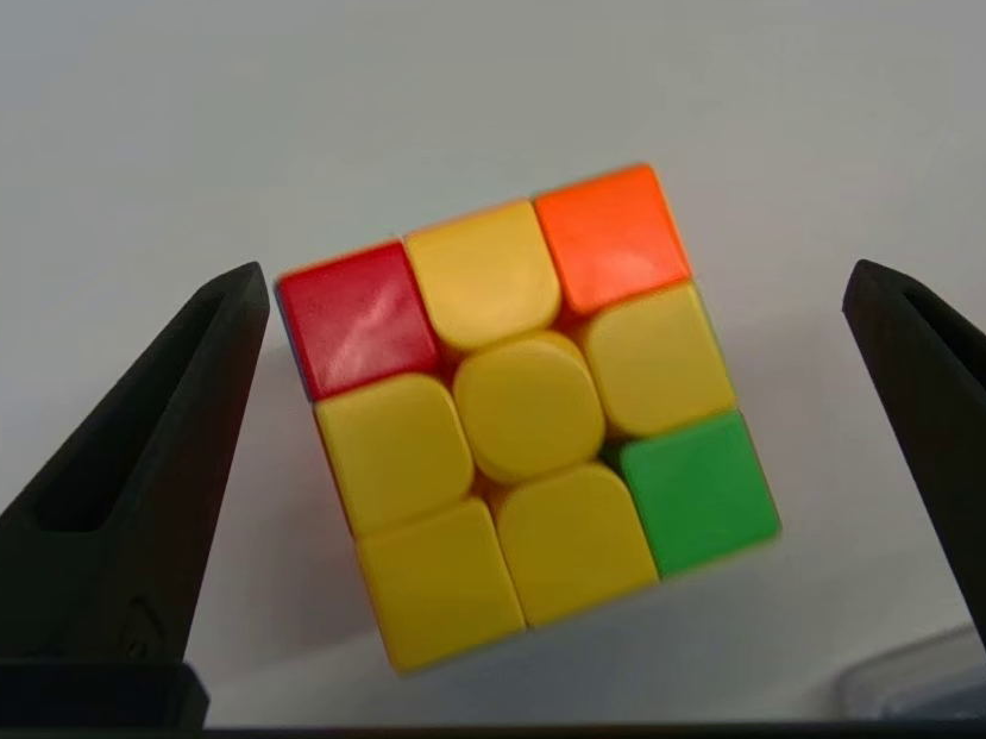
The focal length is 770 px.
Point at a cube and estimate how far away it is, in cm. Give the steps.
Location: (504, 344)
Endpoints: (458, 218), (590, 607)
Size in pixels = √((590 - 458)² + (607 - 218)²) = 411 px
Actual size ≈ 5.5 cm
Depth = focal length · actual size / size in pixels = 770 · 5.5 / 411 = 10.3 cm
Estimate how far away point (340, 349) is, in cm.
10.2
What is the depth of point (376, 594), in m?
0.099
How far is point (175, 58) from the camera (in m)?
0.165
